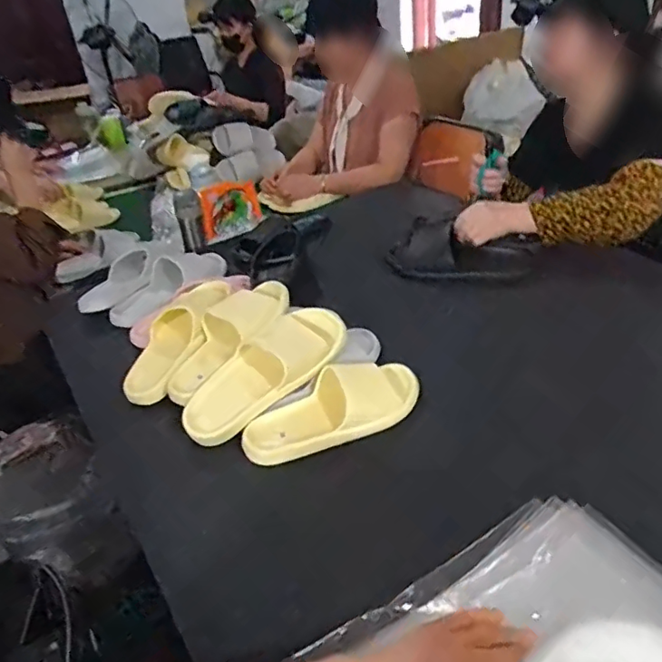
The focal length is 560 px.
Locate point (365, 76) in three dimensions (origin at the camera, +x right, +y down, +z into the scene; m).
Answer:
(0.117, -0.877, 1.916)

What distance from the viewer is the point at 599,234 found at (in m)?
1.047

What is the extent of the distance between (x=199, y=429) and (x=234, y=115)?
7.473ft

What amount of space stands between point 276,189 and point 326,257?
877mm

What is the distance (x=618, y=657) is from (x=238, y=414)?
1.704 feet

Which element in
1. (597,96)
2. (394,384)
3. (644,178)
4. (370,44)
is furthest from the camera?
(370,44)

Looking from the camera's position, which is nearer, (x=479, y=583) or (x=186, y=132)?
(x=479, y=583)

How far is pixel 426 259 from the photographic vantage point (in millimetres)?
1125

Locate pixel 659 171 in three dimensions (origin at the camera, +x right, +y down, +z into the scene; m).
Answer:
(0.607, -0.294, 1.027)

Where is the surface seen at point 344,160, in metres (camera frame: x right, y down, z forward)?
(0.049, -0.628, 2.052)

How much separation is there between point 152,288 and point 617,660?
1062mm

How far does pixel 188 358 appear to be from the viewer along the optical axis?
2.804ft

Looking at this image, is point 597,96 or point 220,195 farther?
point 220,195

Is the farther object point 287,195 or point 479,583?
point 287,195

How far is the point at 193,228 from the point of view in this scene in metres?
1.461

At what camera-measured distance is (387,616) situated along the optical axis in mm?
491

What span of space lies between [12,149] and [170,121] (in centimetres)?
77.9

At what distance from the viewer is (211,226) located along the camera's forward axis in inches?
57.73

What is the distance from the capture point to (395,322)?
3.627ft

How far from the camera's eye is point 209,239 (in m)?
1.481

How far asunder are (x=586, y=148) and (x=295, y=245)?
2.355ft

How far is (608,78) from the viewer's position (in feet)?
3.915

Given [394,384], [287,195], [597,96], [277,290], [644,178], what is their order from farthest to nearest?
[287,195] → [597,96] → [644,178] → [277,290] → [394,384]
